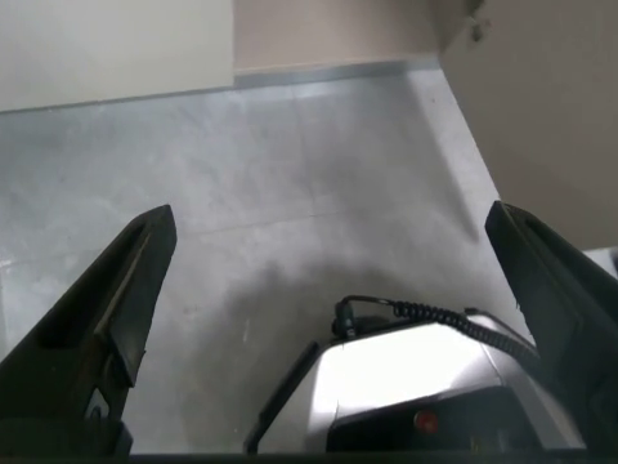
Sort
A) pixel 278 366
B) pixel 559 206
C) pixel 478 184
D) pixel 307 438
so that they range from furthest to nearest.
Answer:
pixel 478 184 > pixel 278 366 > pixel 559 206 > pixel 307 438

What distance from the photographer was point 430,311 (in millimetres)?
550

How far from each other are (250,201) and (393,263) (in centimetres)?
29.5

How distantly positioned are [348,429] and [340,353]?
0.091 m

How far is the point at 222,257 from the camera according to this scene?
2.477ft

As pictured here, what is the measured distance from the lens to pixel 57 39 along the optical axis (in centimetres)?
49.2

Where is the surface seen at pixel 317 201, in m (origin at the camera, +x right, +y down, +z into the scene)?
(0.015, -0.057, 0.805)

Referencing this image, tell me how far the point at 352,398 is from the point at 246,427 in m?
0.280

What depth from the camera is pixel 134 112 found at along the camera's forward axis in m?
0.758

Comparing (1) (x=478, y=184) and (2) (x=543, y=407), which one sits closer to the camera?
(2) (x=543, y=407)

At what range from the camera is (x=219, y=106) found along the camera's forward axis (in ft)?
2.600

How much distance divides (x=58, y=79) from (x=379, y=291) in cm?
61.4

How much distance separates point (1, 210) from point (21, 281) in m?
0.124

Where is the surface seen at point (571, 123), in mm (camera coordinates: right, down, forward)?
(350, -145, 567)

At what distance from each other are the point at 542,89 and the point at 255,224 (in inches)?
19.60

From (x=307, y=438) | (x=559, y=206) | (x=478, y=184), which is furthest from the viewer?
(x=478, y=184)

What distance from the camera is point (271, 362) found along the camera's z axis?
73.6 centimetres

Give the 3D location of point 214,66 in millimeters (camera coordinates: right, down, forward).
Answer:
(-139, -242, 618)

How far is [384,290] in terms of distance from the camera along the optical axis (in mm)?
799

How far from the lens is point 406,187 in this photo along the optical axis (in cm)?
84.1

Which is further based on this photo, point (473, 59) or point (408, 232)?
point (408, 232)

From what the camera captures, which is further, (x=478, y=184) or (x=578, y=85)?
(x=478, y=184)

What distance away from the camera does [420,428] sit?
0.522 m
